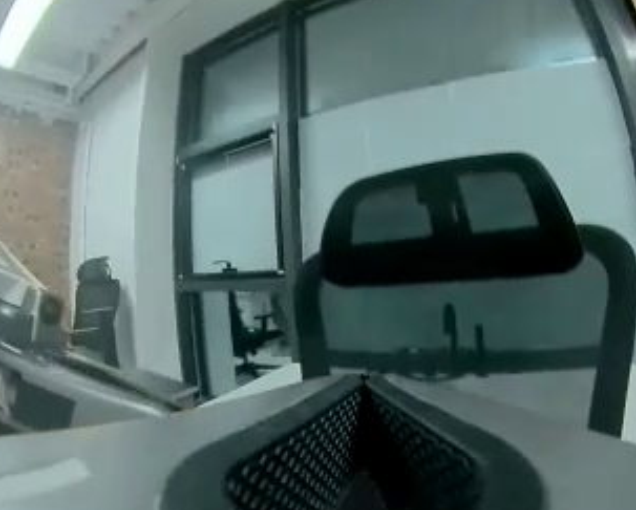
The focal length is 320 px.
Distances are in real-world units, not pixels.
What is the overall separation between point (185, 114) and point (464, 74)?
1880mm

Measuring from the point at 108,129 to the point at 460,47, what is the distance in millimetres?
2527

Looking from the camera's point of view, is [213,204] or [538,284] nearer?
[538,284]

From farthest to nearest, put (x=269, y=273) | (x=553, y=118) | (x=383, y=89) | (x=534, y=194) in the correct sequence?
1. (x=269, y=273)
2. (x=383, y=89)
3. (x=553, y=118)
4. (x=534, y=194)

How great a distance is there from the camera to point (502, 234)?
0.374 metres

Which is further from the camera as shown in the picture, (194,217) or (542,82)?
(194,217)

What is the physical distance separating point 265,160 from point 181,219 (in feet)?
2.505

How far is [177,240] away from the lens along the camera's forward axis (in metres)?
2.088

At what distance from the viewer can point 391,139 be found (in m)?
1.393

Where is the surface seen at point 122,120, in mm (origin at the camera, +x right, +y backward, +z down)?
(-1449, -2057, -937)

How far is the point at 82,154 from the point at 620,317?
3436 millimetres

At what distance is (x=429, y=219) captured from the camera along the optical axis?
434 millimetres

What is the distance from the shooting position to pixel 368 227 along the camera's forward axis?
0.464 metres

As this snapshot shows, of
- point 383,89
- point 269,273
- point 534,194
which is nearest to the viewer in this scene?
point 534,194

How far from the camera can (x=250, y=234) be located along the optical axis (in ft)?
5.977

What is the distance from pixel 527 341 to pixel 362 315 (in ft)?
0.820

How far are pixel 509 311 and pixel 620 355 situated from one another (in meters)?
0.157

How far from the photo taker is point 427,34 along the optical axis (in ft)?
4.281

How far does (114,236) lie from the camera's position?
6.751 feet

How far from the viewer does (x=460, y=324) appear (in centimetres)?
41.7

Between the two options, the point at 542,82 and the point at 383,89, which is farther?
the point at 383,89

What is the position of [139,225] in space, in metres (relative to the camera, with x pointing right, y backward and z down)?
(-1.135, -1.922, -0.169)

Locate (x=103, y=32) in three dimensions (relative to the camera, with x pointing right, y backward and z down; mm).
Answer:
(-1789, -1993, -1709)
